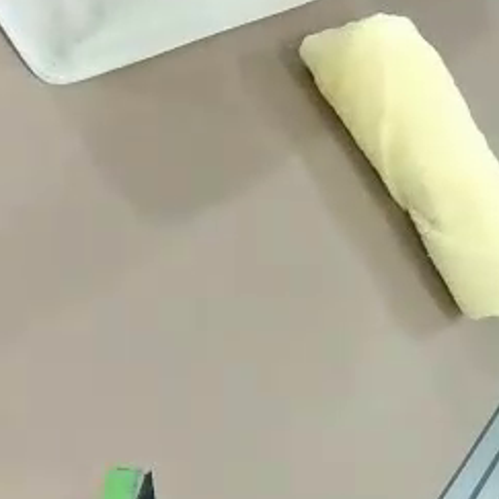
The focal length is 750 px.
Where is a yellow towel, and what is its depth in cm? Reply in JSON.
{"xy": [380, 74], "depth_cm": 46.5}
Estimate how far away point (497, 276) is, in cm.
47.0
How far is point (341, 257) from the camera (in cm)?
45.7
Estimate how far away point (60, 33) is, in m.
0.345
